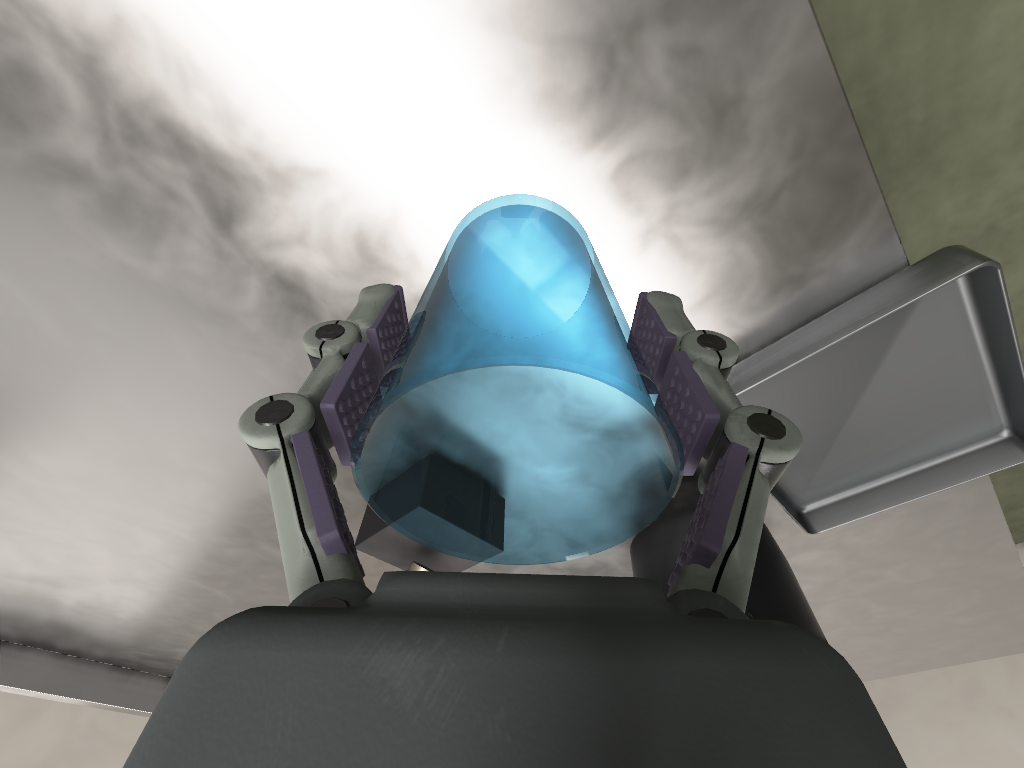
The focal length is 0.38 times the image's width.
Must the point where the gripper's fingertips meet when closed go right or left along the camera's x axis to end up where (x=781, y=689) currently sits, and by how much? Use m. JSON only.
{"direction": "right", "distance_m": 0.025}

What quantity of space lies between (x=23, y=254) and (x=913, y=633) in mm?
1341

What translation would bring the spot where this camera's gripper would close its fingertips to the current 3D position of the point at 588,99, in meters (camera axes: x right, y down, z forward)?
(0.044, -0.157, 0.116)

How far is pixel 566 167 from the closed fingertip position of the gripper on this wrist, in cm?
19.3

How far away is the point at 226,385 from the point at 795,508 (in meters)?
0.657

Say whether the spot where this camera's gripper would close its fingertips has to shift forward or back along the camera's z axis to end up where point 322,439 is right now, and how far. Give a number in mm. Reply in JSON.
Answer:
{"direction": "back", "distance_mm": 40}

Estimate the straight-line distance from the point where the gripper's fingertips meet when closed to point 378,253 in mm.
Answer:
225

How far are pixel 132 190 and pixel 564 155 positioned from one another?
0.300 m

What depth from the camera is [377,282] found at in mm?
336

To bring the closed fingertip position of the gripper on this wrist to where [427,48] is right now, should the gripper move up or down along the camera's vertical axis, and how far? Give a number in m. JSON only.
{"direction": "up", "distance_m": 0.176}

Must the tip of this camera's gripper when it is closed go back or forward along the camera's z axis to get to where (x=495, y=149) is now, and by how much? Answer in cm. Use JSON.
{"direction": "forward", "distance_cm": 13.5}

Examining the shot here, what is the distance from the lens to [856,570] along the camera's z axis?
2.065 ft

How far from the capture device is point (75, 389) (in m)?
0.414

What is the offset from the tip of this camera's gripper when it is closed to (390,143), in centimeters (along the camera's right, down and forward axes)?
(-8.1, -13.9, 13.3)

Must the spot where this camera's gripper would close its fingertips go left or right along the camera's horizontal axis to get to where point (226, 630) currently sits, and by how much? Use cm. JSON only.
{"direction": "left", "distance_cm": 3.4}

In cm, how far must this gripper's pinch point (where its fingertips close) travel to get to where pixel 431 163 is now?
19.9

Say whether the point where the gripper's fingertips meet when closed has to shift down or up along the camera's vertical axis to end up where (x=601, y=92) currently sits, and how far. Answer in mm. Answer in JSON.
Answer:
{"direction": "up", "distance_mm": 159}

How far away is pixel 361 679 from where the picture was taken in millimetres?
42

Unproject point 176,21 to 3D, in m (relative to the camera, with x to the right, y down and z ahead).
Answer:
(-0.188, -0.203, 0.235)

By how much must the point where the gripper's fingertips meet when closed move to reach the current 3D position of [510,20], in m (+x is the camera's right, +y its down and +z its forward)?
(-0.003, -0.185, 0.093)
